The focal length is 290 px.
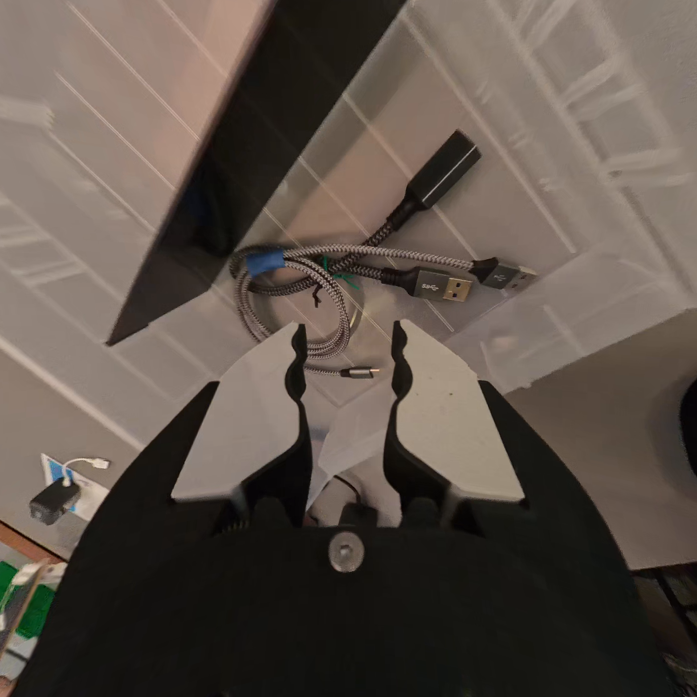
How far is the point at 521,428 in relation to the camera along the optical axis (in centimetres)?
7.5

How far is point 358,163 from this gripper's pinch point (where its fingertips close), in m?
0.084

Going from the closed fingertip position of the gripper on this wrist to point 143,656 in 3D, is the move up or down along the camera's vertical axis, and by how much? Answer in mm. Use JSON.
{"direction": "down", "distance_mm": 52}

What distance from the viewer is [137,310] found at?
0.465 ft

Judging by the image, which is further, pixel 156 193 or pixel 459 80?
pixel 156 193

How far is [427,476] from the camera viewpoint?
6.5 centimetres

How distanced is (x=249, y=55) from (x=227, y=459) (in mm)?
102

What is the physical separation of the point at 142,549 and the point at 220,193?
0.390ft

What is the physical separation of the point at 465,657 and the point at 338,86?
0.588ft

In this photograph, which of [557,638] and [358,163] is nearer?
[557,638]

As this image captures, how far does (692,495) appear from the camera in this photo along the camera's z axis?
0.193m

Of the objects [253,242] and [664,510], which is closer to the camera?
[253,242]

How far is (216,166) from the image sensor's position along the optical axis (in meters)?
0.101

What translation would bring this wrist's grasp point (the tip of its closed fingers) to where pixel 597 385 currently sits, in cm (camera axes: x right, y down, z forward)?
(14.8, 3.3, 3.1)

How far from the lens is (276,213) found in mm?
170

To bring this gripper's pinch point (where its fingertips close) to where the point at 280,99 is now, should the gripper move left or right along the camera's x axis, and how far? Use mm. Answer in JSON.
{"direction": "left", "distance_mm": 24}

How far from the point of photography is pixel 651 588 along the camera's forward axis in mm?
1390

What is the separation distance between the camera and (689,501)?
19.6 centimetres

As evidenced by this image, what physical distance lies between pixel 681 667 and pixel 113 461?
2.746m

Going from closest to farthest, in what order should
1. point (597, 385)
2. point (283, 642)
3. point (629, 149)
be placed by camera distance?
point (283, 642), point (629, 149), point (597, 385)

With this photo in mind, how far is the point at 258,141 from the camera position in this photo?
0.362 ft

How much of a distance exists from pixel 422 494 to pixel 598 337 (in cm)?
10.1

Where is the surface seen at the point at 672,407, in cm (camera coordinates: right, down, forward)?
(18.7, 3.4, 16.9)

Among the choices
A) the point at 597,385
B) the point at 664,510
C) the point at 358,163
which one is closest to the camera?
the point at 358,163

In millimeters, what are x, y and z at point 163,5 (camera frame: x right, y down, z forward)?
(-86, -158, 135)

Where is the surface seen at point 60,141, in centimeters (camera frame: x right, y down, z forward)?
(-17.7, -12.7, 18.0)

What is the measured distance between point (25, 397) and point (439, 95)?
667 mm
